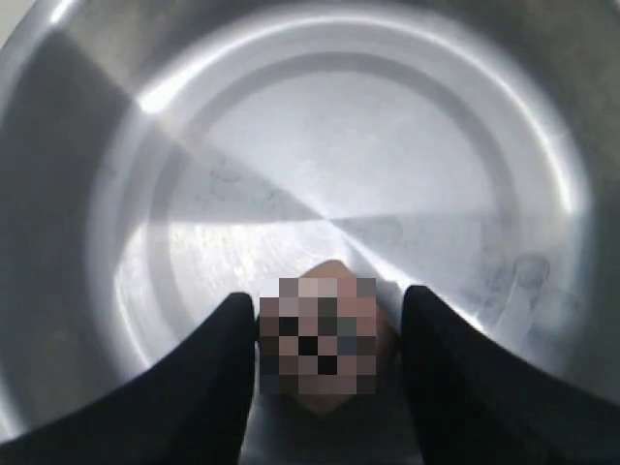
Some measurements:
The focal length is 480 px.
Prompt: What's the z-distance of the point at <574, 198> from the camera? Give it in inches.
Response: 5.5 in

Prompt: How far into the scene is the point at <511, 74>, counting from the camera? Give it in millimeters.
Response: 148 mm

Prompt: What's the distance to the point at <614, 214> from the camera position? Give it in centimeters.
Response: 12.9 cm

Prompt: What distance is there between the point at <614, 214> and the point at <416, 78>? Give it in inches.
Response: 2.8 in

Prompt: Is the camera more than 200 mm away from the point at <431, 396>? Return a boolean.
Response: False

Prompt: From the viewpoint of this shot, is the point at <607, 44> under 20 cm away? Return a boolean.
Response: True

